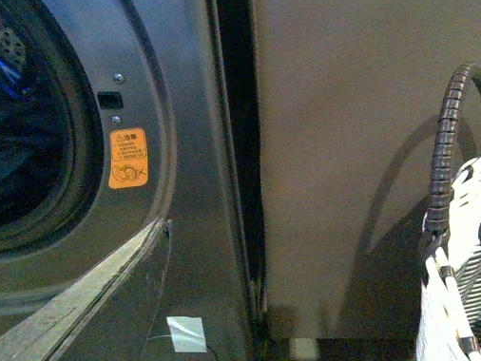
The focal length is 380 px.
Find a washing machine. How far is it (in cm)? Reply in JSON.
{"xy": [106, 137], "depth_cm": 32.5}
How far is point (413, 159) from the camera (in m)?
0.345
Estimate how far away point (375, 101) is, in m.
0.318
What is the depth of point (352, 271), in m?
0.418
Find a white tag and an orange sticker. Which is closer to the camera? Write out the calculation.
White tag: at (186, 330), depth ~ 45.1 cm
Orange sticker: at (127, 142), depth ~ 32.6 cm
Depths: 32.6 < 45.1
Closer: orange sticker
